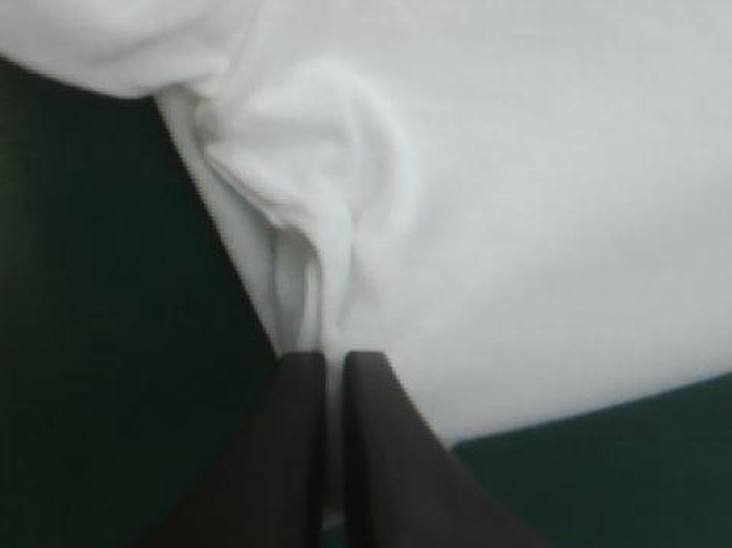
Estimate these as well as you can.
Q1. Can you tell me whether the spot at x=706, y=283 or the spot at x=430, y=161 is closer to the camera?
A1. the spot at x=430, y=161

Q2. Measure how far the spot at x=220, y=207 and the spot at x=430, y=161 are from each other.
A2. 4.0 centimeters

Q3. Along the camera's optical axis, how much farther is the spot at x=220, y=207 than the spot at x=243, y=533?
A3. 6.6 centimeters

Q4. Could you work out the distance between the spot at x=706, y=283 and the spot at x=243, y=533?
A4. 12.4 centimeters

